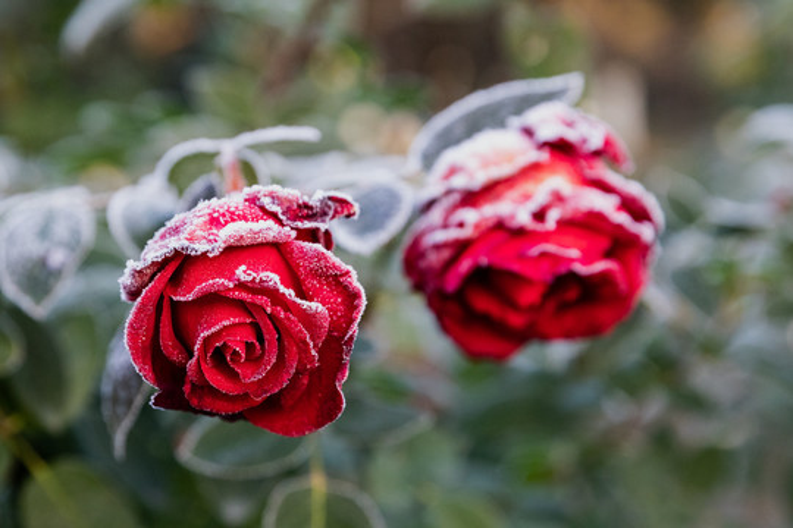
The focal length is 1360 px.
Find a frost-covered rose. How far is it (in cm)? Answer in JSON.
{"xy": [533, 235], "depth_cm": 40.9}
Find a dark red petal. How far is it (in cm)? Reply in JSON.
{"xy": [229, 270], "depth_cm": 34.3}
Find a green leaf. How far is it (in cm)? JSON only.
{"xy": [121, 393], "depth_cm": 40.2}
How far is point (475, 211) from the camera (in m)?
0.413
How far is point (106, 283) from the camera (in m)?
0.496
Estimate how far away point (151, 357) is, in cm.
35.1
